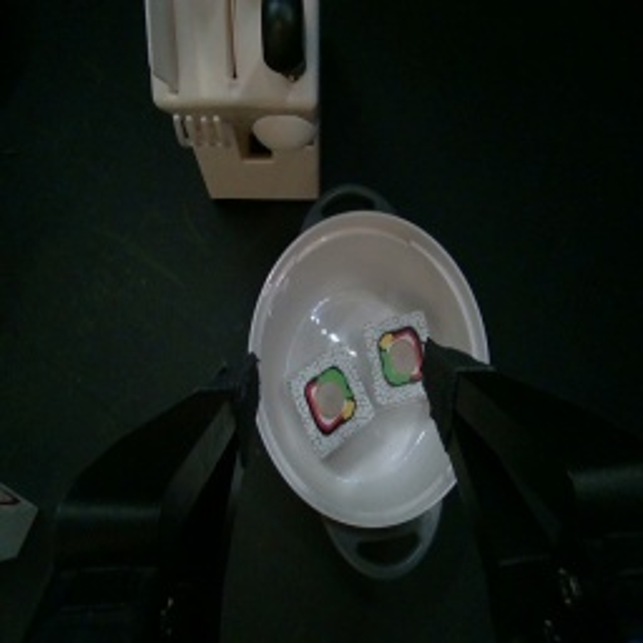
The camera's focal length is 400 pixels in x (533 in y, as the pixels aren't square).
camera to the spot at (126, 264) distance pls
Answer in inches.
about 11.1 inches
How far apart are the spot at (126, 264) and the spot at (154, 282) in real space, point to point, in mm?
about 24 millimetres
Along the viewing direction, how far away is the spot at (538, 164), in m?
about 0.294 metres
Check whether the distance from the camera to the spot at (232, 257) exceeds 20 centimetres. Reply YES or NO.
YES
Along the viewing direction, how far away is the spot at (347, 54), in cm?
about 32.2 centimetres
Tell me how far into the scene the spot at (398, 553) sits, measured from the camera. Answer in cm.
about 23.1 centimetres
